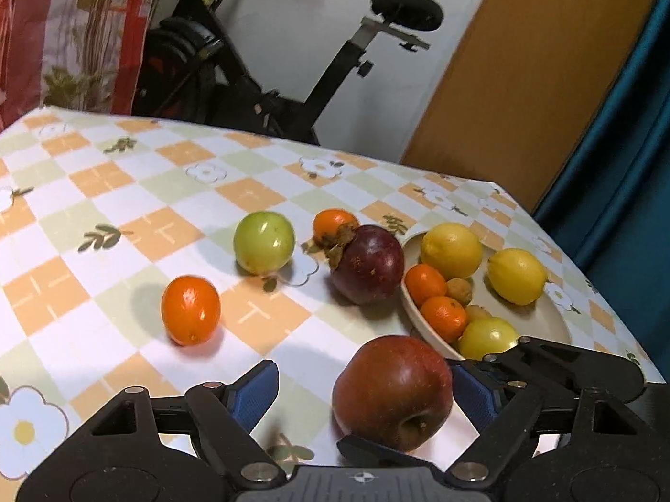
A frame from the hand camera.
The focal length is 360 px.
Q: I need the width of the green fruit at pixel (x=264, y=238). Measure in centimetres.
A: about 4 cm
Q: Guess how far the exercise bike at pixel (x=189, y=53) is from the lens. Measure in centimetres.
A: about 84 cm
Q: What is the true 3D distance from the small orange at pixel (x=189, y=298) to the green fruit at pixel (x=264, y=238)? Measure in centimetres.
A: about 7 cm
